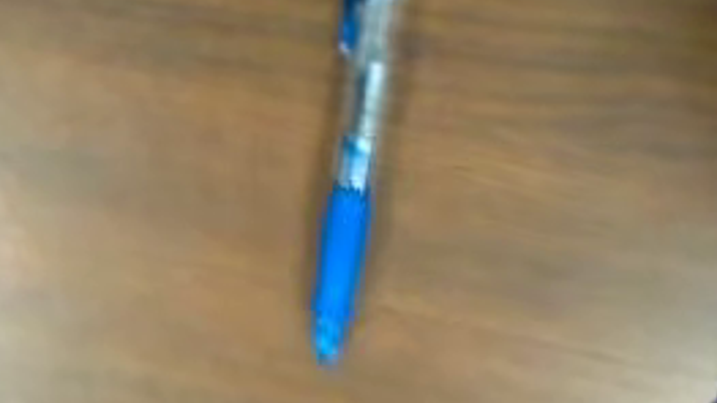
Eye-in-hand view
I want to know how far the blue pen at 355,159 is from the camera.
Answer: 23.8cm from the camera.
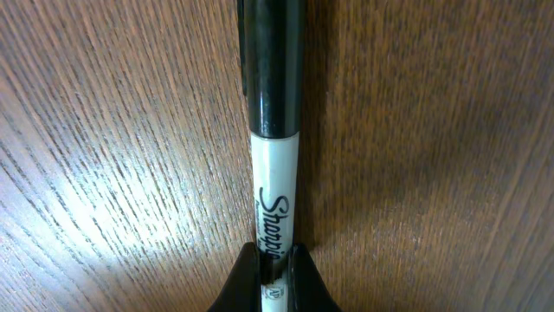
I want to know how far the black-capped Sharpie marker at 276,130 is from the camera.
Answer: 6.7cm from the camera.
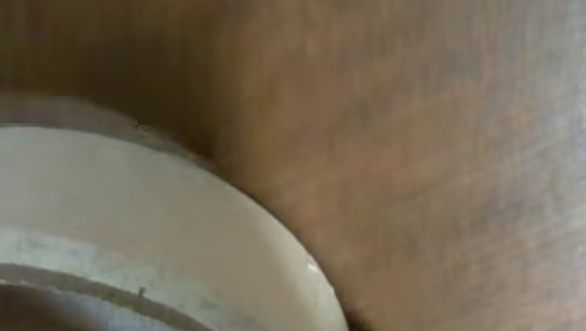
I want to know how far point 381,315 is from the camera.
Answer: 9.5cm from the camera.
